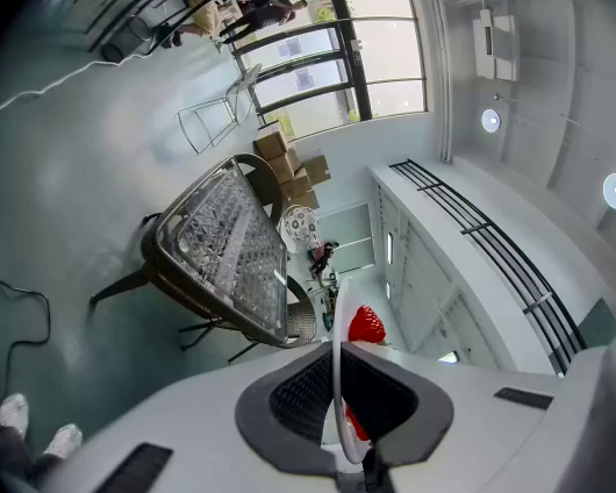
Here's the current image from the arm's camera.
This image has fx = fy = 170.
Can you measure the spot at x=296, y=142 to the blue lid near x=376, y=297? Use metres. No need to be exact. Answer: Not in frame
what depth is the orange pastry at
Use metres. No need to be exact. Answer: Can't see any orange pastry
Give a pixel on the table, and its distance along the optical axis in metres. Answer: x=222, y=252, 0.5 m
